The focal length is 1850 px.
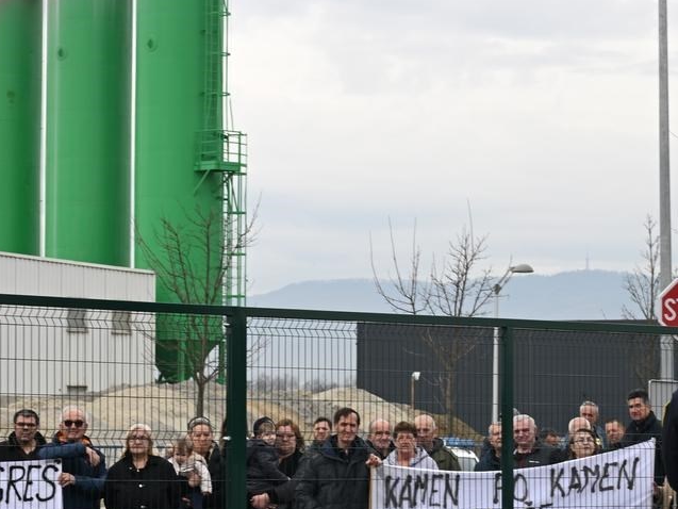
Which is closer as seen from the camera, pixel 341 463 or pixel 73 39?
pixel 341 463

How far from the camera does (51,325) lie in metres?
12.5

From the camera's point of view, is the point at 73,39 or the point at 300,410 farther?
the point at 73,39

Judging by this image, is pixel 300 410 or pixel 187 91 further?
pixel 187 91

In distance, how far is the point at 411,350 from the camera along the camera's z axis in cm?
1408

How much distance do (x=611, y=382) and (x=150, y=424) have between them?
4076mm

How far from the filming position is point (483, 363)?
47.7 ft

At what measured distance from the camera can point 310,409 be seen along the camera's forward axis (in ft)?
45.0

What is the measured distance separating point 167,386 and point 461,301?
84.4 ft

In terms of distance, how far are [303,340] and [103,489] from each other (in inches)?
71.6

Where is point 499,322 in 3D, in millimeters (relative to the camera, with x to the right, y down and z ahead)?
(1241, 524, 14339)

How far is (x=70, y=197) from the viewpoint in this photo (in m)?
54.3

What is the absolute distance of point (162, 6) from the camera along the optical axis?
53.7m

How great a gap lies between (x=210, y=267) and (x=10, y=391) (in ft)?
114

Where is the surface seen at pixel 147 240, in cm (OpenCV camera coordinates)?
(-543, -41, 5230)

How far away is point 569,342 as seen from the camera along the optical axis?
14.9 m

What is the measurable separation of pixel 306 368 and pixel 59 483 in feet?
6.66

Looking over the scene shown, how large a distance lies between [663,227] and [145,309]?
15.9 metres

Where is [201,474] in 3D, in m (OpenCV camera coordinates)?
(-0.99, 1.59, 13.28)

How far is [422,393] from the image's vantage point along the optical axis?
14.4 metres

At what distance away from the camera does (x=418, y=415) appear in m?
14.2
